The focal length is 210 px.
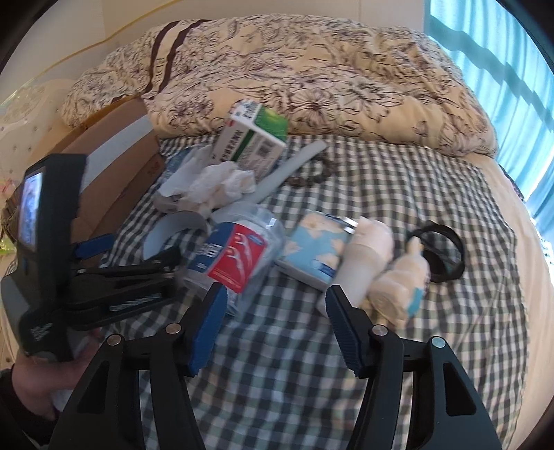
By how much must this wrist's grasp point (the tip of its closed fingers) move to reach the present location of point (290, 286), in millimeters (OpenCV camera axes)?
(12, 13, 64)

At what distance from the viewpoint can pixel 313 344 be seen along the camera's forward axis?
0.158 meters

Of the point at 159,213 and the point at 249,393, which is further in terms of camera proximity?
the point at 159,213

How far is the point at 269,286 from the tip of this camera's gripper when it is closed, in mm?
67

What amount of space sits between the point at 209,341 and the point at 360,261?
0.464ft

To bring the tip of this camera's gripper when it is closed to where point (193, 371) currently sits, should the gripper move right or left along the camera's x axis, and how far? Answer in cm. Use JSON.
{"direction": "left", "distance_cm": 2.9}

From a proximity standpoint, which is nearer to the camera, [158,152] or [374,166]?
[374,166]

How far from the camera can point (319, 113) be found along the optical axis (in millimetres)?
323

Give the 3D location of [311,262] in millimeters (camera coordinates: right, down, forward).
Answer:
(31, 27, 185)

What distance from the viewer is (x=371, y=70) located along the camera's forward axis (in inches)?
13.51

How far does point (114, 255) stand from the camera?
0.746 feet

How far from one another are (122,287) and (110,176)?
19.8 centimetres

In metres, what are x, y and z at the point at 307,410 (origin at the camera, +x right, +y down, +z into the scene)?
(0.025, 0.144, 0.126)

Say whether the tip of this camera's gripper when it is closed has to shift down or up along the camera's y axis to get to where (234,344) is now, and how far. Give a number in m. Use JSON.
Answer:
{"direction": "down", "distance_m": 0.055}

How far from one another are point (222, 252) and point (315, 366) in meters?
0.119

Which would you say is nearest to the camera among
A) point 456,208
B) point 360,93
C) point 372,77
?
point 456,208

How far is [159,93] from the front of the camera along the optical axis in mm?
495

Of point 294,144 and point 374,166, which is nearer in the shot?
point 374,166

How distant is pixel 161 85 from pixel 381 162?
2.352ft

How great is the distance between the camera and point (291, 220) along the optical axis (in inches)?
9.55

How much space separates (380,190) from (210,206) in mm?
218

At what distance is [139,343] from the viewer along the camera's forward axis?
61 millimetres

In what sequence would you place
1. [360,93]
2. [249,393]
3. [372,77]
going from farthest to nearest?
1. [372,77]
2. [360,93]
3. [249,393]

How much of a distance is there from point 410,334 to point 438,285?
0.070 m

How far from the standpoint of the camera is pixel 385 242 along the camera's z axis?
6.93 inches

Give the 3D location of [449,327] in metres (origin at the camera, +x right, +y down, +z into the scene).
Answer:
(0.159, 0.088, 0.134)

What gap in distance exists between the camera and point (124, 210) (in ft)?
0.850
